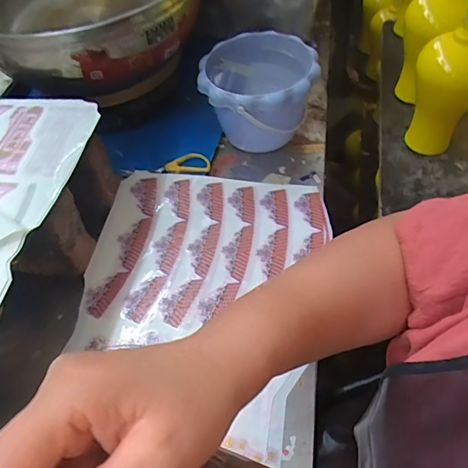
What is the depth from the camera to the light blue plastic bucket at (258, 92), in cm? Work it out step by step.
Opposite edges: (197, 78), (318, 78)
Actual size across the view ~ 16.9 cm
Size in pixels = 318 - 197 = 121 px
Focal length ~ 430 px
Distance from the camera = focal length * actual size / size in pixels = 430 * 16.9 / 121 = 60.1 cm
